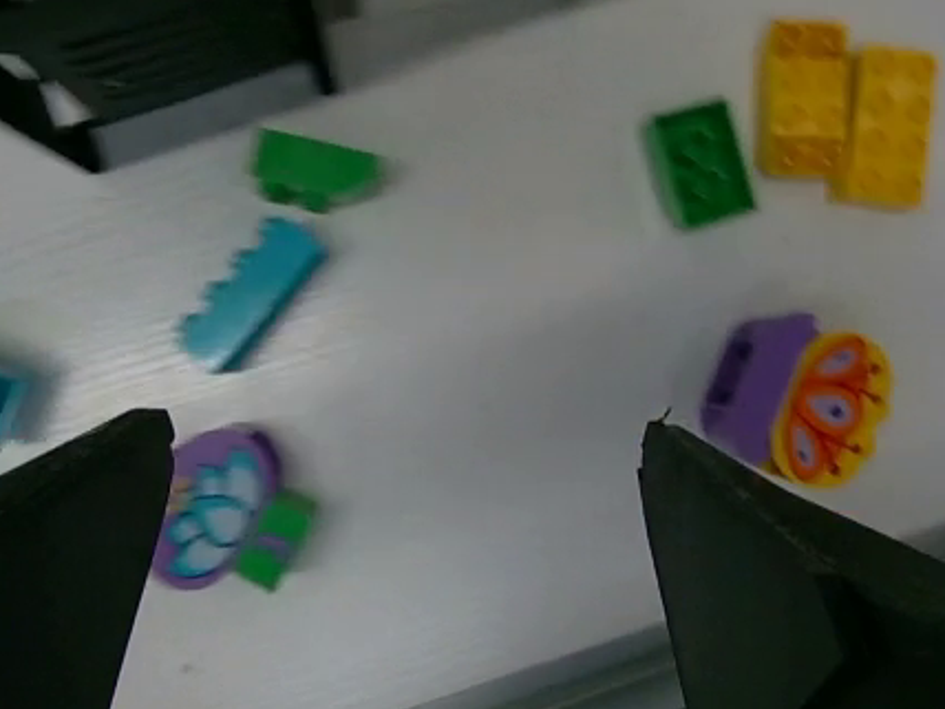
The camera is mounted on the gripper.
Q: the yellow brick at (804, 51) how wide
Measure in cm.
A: 3.5cm
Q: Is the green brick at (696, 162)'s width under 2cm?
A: no
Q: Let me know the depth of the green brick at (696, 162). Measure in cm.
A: 34.5cm
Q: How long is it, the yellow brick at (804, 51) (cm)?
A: 6.2cm
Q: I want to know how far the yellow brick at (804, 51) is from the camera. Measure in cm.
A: 35.0cm
